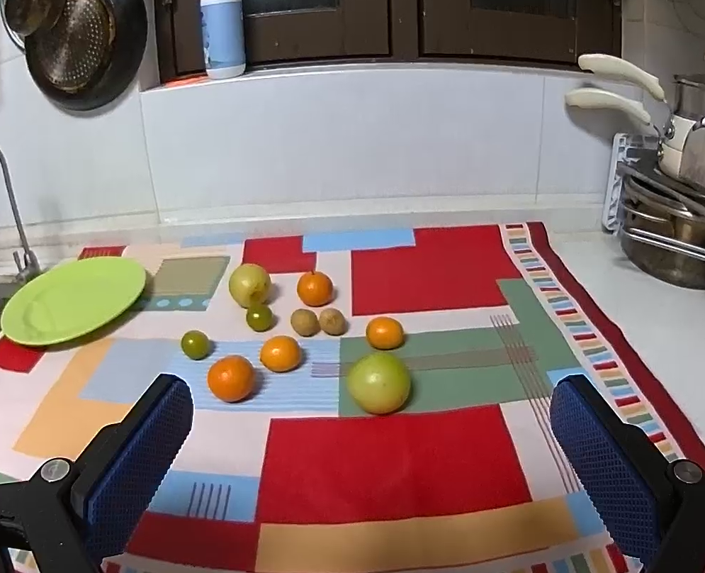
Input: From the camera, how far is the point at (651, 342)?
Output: 0.388 m
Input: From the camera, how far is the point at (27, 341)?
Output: 0.403 m
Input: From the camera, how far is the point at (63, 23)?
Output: 0.432 m
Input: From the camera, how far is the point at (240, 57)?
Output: 0.543 m
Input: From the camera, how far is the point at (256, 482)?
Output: 0.291 m
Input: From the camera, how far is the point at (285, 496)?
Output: 0.280 m
